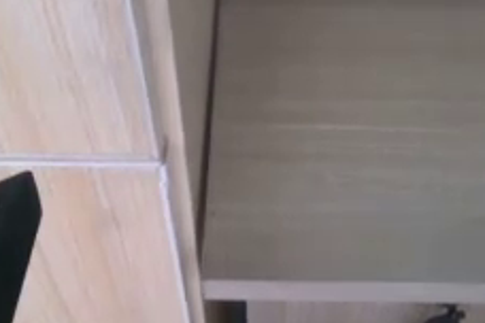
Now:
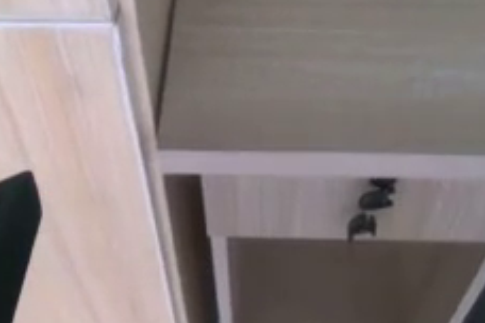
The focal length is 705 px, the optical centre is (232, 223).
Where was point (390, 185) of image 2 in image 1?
[459, 311]
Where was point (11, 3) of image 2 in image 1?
[42, 144]
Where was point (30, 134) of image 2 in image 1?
[58, 259]
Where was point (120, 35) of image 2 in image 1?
[167, 171]
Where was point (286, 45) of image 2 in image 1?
[339, 147]
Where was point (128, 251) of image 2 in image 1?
out of view
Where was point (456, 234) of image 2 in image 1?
out of view
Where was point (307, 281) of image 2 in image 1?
out of view
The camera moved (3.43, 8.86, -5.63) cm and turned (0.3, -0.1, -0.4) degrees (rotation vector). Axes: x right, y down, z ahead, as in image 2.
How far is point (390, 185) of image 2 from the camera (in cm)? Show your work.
In image 1: (459, 311)
Lens distortion: small
Corrected for the turn = (459, 311) rotated by (-0.3, 0.1, 0.4) degrees = (460, 316)
Disparity in y = 316 - 185 = 131 px
Pixels from centre = 316 - 223 = 93 px
Depth = (focal length * move down - pixels from centre * move ahead) / disparity = (705 * 8.86 - 93 * (-5.63)) / 131 = (6246.3 - (-523.59)) / 131 = 6769.89 / 131 = 51.7 cm
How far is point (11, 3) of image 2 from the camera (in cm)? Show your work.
In image 1: (42, 144)
Lens distortion: small
Corrected for the turn = (42, 144) rotated by (-0.3, 0.1, 0.4) degrees = (44, 146)
Disparity in y = 146 - 3 = 143 px
Pixels from centre = 146 - 223 = -77 px
Depth = (focal length * move down - pixels from centre * move ahead) / disparity = (705 * 8.86 - (-77) * (-5.63)) / 143 = (6246.3 - 433.51) / 143 = 5812.79 / 143 = 40.6 cm
